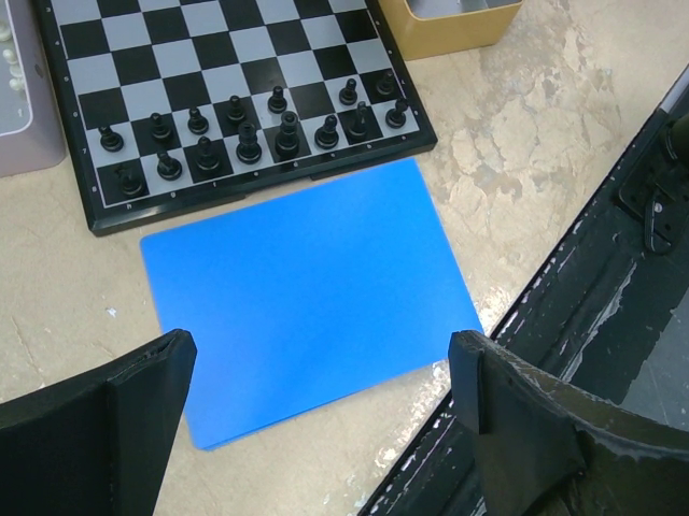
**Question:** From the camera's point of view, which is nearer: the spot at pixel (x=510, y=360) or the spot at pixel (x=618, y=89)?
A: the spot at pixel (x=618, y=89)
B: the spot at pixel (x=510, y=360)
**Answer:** B

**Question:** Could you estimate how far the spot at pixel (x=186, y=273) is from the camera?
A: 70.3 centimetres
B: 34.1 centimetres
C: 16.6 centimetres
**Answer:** B

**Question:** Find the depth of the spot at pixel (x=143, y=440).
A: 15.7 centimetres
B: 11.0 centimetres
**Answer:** B

